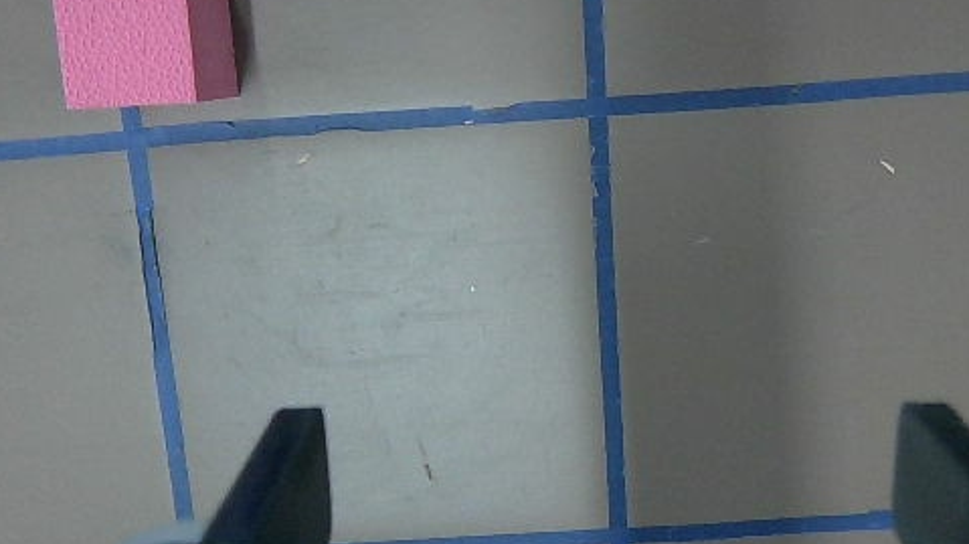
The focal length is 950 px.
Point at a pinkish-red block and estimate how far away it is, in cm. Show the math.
Location: (146, 35)
Opposite edges: (58, 44), (232, 32)
Span in pixels = sqrt((232 - 58)**2 + (44 - 32)**2) = 174 px
True span ~ 7.8 cm
Distance = focal length * true span / span in pixels = 950 * 7.8 / 174 = 42.6 cm
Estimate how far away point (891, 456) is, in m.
0.514
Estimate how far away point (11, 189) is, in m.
0.494
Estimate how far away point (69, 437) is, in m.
0.518
